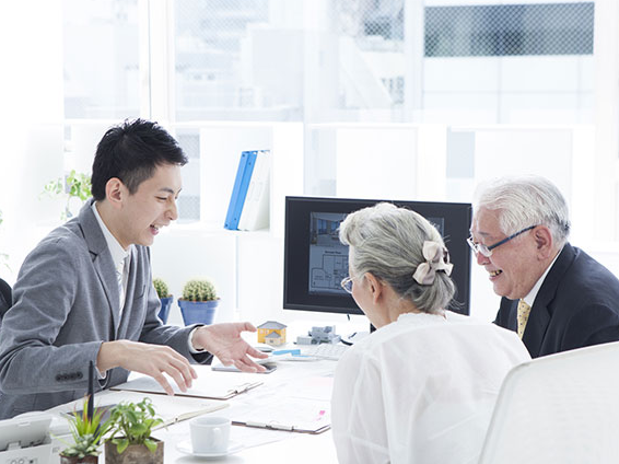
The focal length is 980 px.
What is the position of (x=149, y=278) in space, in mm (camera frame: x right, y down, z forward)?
(-440, 128, 2676)

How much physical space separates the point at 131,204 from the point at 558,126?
1861mm

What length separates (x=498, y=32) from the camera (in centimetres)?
500

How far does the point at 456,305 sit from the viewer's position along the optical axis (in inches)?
114

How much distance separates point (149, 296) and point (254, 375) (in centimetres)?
39

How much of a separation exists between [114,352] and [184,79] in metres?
3.45

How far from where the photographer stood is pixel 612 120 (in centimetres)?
400

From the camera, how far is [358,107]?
529 centimetres

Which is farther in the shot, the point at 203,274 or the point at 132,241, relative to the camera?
the point at 203,274

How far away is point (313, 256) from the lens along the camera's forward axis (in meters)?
3.10

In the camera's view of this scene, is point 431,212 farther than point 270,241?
No

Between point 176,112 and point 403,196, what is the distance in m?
1.63

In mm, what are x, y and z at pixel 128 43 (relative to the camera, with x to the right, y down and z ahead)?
(-1017, -1060, 5483)

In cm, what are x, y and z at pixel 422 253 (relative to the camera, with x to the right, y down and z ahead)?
(21, 4, 180)

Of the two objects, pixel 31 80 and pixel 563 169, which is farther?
pixel 31 80

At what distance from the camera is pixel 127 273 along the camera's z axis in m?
2.55

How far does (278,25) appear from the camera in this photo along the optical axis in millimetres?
5379

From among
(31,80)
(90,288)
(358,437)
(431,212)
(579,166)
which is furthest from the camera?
(31,80)

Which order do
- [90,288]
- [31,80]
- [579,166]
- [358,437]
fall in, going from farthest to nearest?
[31,80], [579,166], [90,288], [358,437]

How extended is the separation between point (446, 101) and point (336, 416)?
11.9 feet

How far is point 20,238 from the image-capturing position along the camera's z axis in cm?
436

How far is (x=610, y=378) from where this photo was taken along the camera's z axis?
153 centimetres

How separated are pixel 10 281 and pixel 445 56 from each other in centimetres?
246
